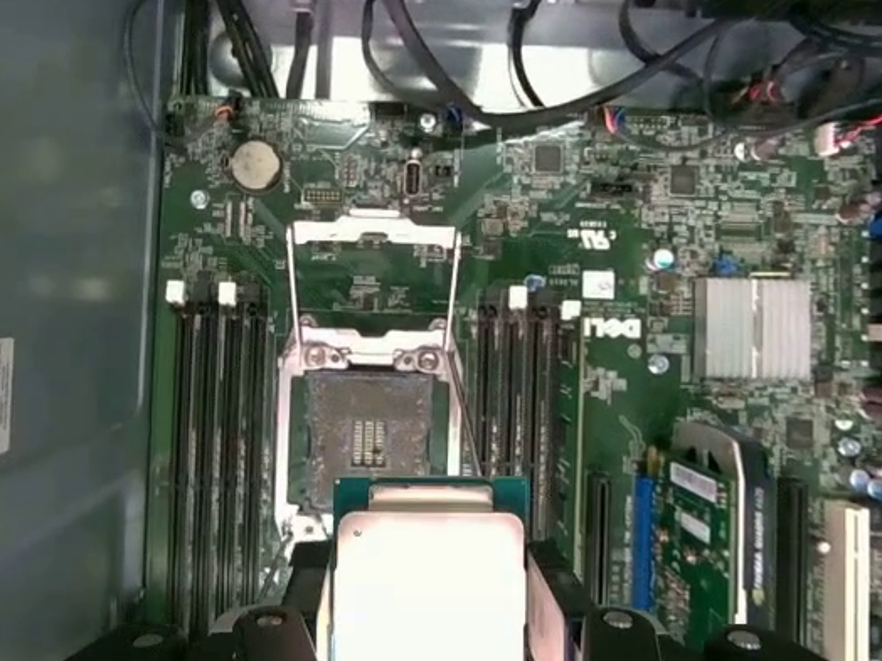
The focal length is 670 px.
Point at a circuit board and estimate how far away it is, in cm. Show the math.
Location: (559, 254)
Opposite edges: (155, 358), (864, 380)
Size in pixels = √((864 - 155)² + (380 - 358)²) = 709 px
Physical size ≈ 29.9 cm
Depth = focal length · physical size / size in pixels = 670 · 29.9 / 709 = 28.3 cm
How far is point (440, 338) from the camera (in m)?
0.276
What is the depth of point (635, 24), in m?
0.300
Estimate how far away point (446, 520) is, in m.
0.149
